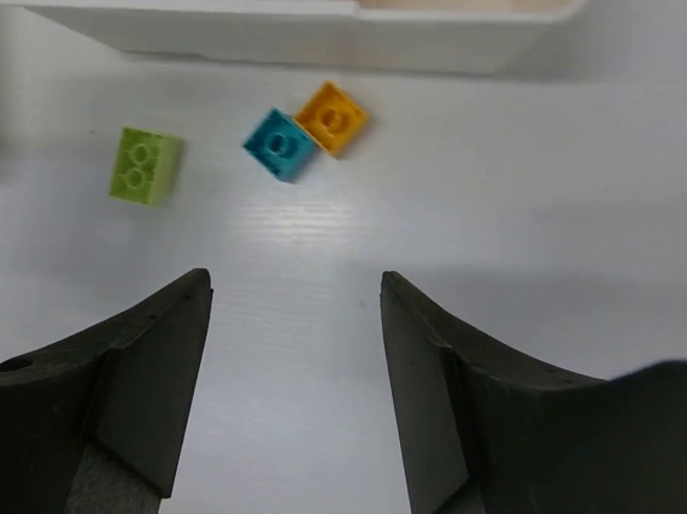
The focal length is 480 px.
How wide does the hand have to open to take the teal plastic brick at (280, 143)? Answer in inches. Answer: 1.5 inches
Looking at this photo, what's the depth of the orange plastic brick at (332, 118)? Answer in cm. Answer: 28.3 centimeters
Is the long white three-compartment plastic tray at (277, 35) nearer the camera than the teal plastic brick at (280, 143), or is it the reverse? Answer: The long white three-compartment plastic tray
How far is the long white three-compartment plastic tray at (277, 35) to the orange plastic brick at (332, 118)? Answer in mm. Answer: 59 millimeters
